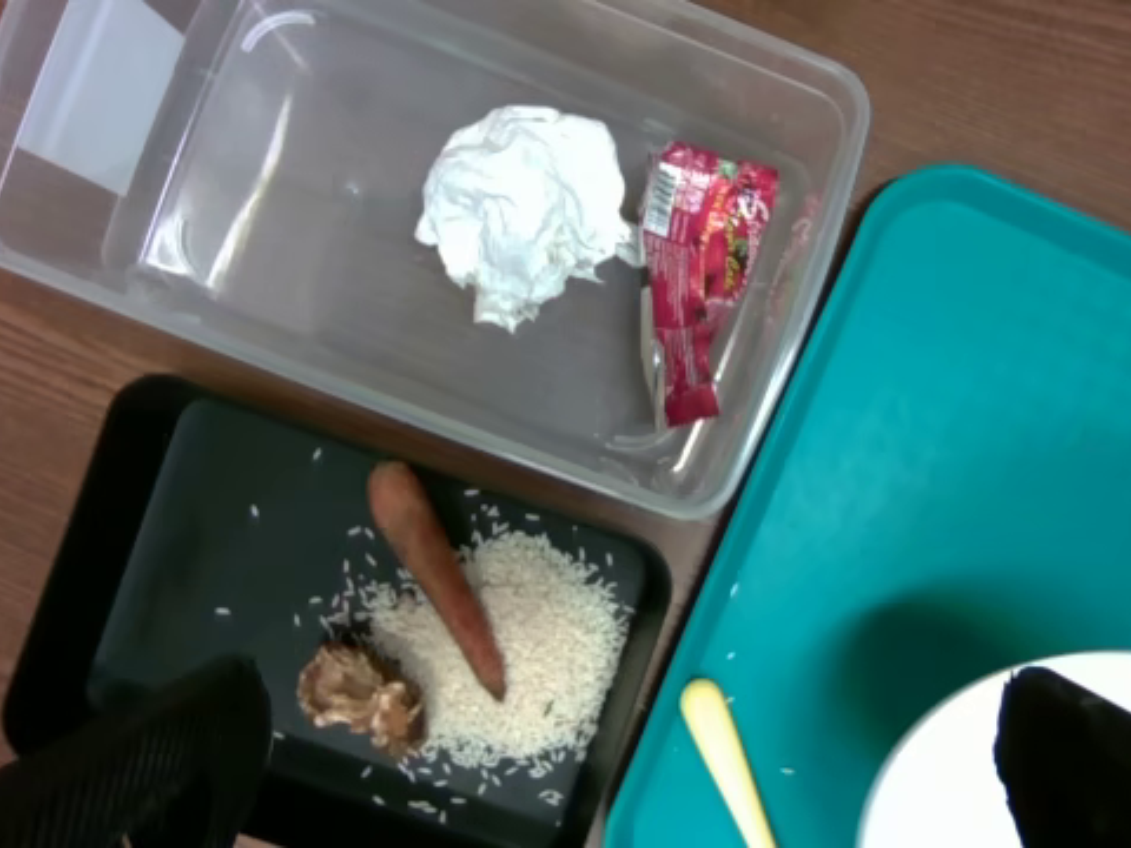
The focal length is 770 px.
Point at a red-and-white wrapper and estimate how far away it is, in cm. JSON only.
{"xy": [710, 196], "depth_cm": 36.5}
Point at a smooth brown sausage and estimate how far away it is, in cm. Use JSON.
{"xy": [394, 493], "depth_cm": 35.9}
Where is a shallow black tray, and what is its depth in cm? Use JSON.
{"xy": [170, 554], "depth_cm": 38.1}
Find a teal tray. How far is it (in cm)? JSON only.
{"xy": [1070, 460], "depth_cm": 39.7}
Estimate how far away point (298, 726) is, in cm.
38.1
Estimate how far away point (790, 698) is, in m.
0.390
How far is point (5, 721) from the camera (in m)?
0.342
